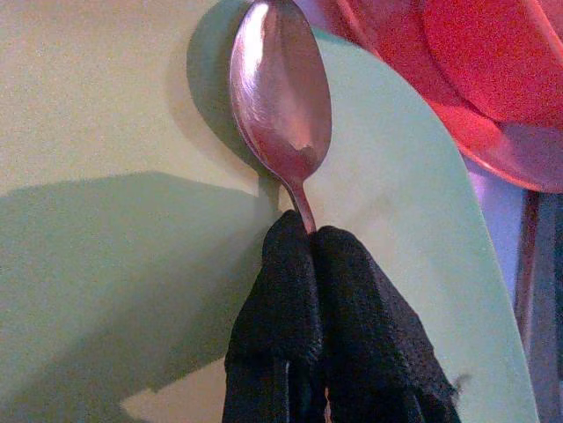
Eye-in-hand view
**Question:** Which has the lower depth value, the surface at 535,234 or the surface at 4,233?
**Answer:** Closer: the surface at 4,233

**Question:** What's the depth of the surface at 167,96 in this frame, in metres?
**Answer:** 0.098 meters or so.

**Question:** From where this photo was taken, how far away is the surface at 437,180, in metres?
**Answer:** Close to 0.141 meters.

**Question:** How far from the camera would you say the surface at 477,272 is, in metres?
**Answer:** That's 0.142 meters.

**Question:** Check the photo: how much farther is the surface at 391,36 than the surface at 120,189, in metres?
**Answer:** The gap is 0.079 meters.

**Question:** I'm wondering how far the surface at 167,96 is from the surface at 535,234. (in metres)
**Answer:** 0.196 meters

